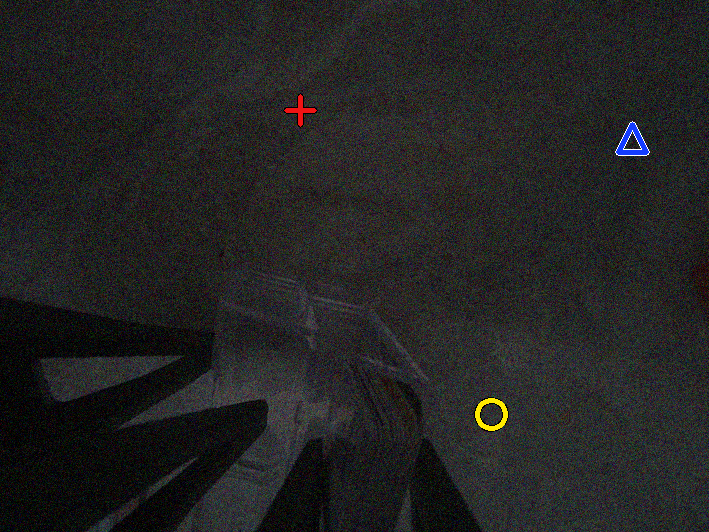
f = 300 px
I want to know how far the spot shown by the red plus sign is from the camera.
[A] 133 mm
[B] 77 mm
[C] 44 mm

A

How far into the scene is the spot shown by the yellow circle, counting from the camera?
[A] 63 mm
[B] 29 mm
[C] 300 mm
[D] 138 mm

D

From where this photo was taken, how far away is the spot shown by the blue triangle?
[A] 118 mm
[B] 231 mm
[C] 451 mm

A

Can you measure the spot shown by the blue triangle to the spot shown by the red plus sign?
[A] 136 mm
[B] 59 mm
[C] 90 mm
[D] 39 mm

A

